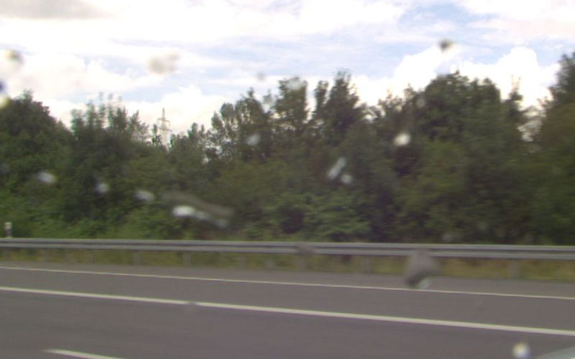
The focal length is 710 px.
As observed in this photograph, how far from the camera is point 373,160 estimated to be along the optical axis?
31.2 metres

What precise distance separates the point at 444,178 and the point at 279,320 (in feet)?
67.6

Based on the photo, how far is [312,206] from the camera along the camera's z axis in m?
31.6

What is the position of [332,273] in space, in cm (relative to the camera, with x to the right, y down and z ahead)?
(122, 243, 1876)

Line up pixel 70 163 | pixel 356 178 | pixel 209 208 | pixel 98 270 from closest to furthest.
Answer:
pixel 98 270 → pixel 356 178 → pixel 209 208 → pixel 70 163

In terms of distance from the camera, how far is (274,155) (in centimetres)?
4504

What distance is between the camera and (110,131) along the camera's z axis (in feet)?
134

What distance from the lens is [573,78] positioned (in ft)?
136

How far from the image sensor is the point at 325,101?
49.4 metres

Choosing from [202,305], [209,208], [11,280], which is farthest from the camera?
[209,208]

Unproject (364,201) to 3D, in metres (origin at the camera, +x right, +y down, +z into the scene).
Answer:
(3.36, 0.90, 30.12)

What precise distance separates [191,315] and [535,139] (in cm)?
2188

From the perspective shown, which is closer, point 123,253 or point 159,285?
point 159,285

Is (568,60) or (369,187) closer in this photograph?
(369,187)

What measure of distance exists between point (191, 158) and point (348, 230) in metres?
11.2

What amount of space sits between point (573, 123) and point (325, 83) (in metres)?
24.6

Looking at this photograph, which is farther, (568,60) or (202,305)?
(568,60)

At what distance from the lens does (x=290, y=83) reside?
48224 mm

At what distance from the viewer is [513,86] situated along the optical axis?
41.0 metres

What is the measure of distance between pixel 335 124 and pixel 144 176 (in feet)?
44.6

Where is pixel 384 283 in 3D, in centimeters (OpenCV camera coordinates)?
(216, 224, 1556)

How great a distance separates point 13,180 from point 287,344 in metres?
44.3

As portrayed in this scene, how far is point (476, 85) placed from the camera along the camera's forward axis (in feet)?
131
